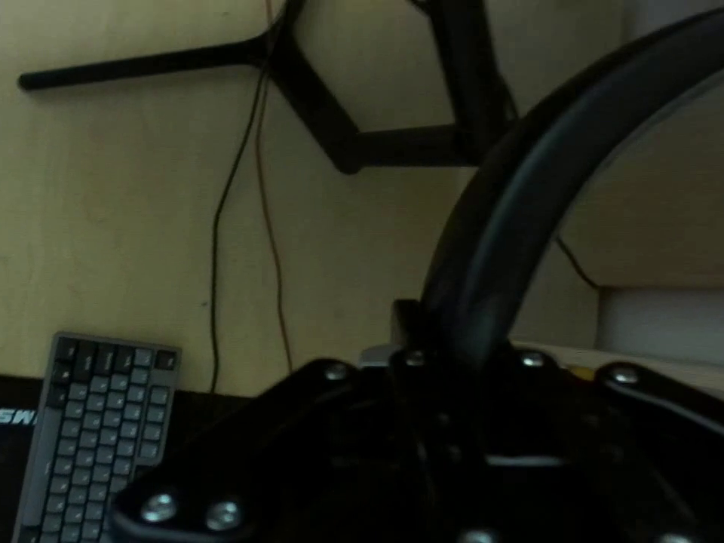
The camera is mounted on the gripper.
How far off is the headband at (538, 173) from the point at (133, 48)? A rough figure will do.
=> Close to 62 centimeters.
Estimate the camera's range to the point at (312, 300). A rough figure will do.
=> The camera is 70 centimeters from the point at (312, 300).
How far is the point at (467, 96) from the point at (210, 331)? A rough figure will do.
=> Just about 39 centimeters.
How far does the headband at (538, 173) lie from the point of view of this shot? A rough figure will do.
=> It's about 12 centimeters away.
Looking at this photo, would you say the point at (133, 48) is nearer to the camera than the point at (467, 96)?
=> No.
